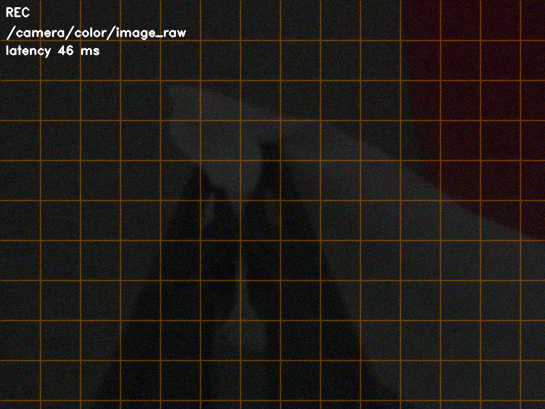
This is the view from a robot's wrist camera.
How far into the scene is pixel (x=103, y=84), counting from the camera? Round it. 21 cm
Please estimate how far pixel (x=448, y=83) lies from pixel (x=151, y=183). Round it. 12 cm
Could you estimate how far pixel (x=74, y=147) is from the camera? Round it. 20 cm
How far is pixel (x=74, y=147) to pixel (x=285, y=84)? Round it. 8 cm
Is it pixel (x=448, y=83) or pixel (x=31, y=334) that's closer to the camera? pixel (x=31, y=334)
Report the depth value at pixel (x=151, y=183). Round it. 19 cm
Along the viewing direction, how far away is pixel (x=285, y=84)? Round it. 21 cm
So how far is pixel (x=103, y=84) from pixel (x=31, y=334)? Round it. 10 cm
